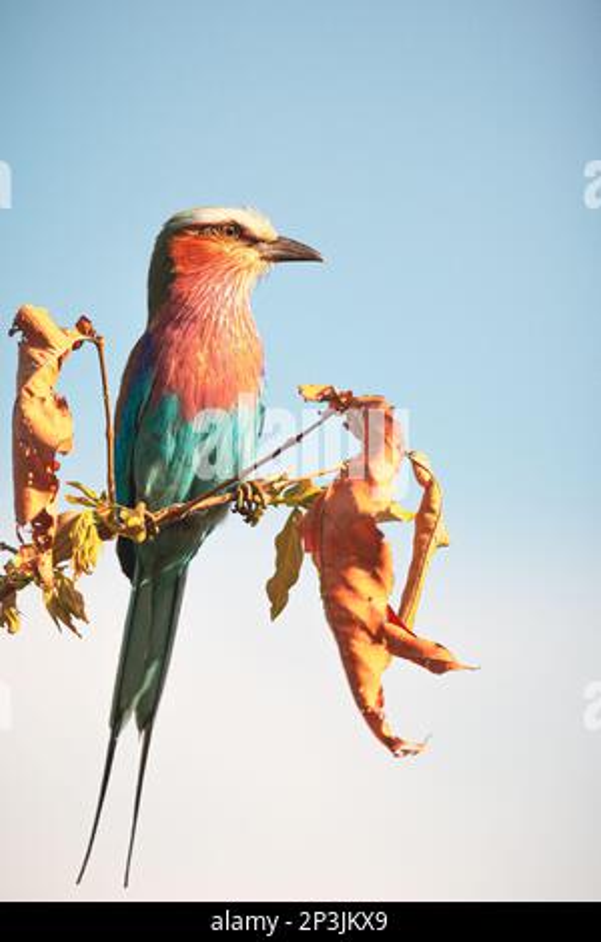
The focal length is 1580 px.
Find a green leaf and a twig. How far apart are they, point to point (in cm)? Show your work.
Green leaf: pixel (285, 564), depth ≈ 70.7 cm
Twig: pixel (237, 480), depth ≈ 65.5 cm
Gap across the image ≈ 4.3 cm
Depth gap = 70.7 − 65.5 = 5.2 cm
Straight-line distance = √(gap across the image² + depth gap²) = √(4.3² + 5.2²) = 6.7 cm
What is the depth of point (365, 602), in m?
0.63
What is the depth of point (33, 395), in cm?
66.5
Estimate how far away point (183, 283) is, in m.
1.03
